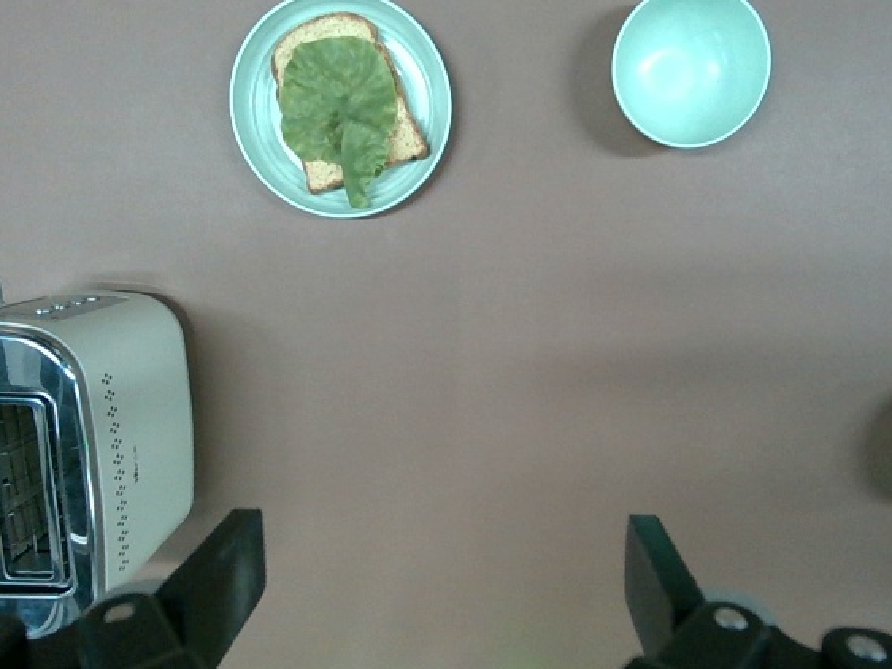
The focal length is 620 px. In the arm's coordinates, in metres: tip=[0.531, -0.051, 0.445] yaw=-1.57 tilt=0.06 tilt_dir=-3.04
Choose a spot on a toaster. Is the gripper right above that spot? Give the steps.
Toaster: pixel (83, 420)
Spot straight below the gripper: (471, 312)
Gap right in the image ≈ -0.282 m
Gap up in the image ≈ -0.048 m
Image right, in the arm's axes = (cos(yaw), sin(yaw)) = (cos(-1.57), sin(-1.57)) = (0.001, -1.000)
Image up, in the arm's axes = (-sin(yaw), cos(yaw)) = (1.000, 0.001)
Move = gap right × image right + gap up × image up = -0.282 × (0.001, -1.000) + (-0.048) × (1.000, 0.001) = (-0.048, 0.282) m
New position = tip + move = (0.531, -0.051) + (-0.048, 0.282) = (0.483, 0.231) m
Distance to move = √((-0.048)² + 0.282²) = 0.286 m
Lined up (within 0.02 m)? 0.286 ≥ 0.02, so no
